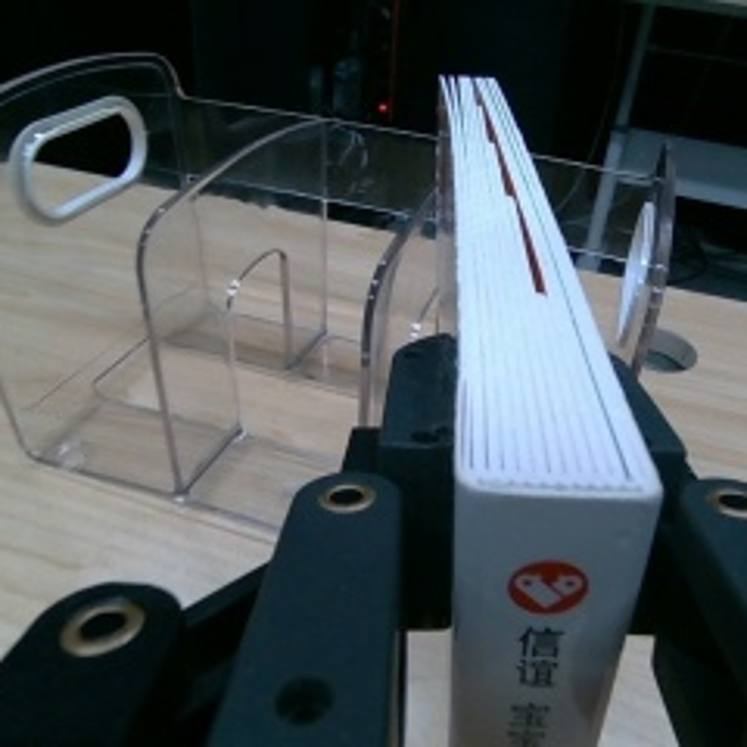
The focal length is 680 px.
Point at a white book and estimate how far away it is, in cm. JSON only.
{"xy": [521, 312], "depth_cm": 9.2}
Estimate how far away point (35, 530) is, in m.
0.267
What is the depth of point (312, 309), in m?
0.360
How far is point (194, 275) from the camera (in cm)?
25.0
